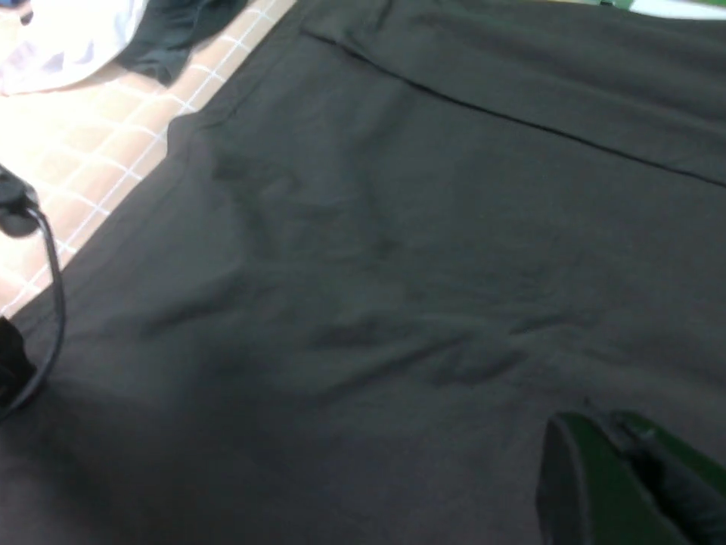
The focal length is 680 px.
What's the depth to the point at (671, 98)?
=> 493 millimeters.
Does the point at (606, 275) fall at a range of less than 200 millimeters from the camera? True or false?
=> False.
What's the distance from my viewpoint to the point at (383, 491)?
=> 378 millimeters.
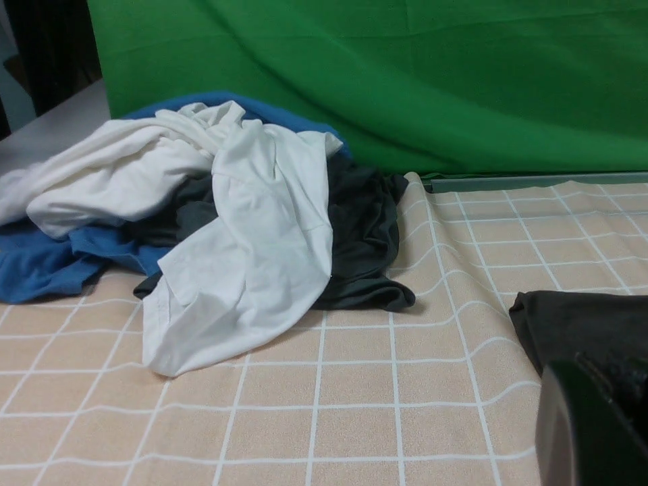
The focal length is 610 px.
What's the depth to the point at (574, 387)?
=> 99 millimeters.
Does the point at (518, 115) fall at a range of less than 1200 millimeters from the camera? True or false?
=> True.
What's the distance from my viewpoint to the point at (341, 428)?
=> 344 millimeters.
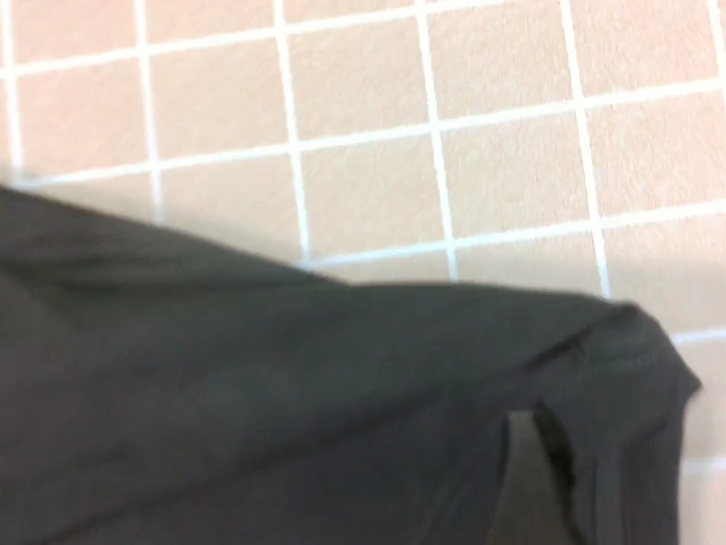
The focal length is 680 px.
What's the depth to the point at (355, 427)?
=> 232 millimeters.
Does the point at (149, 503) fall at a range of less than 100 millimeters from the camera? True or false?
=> False.
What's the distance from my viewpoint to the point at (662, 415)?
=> 217 millimeters.
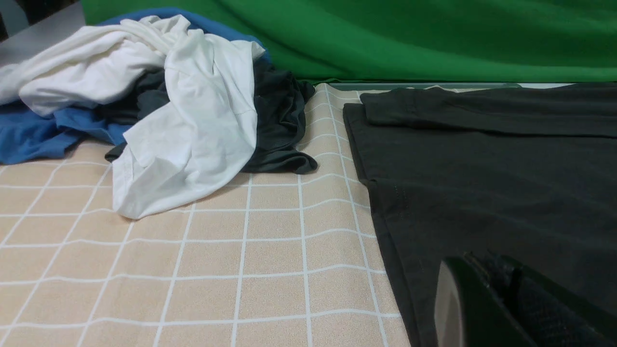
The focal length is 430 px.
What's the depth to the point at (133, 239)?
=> 350 millimeters.
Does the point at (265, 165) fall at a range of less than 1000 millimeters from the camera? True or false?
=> True.
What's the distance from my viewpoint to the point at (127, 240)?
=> 349 millimeters.
